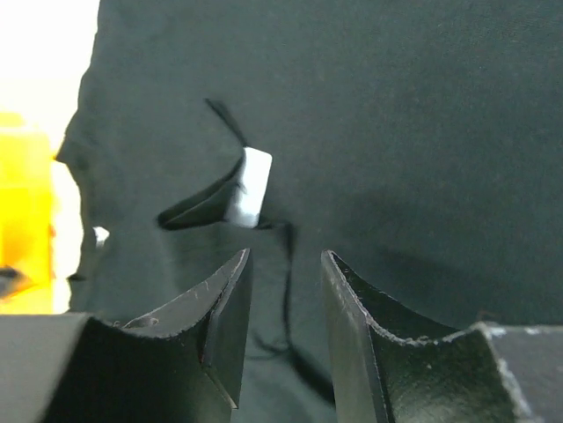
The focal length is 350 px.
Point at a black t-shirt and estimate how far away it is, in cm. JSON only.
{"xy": [407, 121], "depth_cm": 15.0}
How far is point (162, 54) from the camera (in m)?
0.23
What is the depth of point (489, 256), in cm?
14.1
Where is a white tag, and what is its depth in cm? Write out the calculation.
Position in the image: (243, 211)
Edges: (240, 225), (261, 152)
Size in the image = √((261 - 240)² + (225 - 152)²) = 76 px
Actual size ≈ 4.8 cm
Depth = focal length × actual size / size in the image = 350 × 4.8 / 76 = 22.1 cm
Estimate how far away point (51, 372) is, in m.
0.03
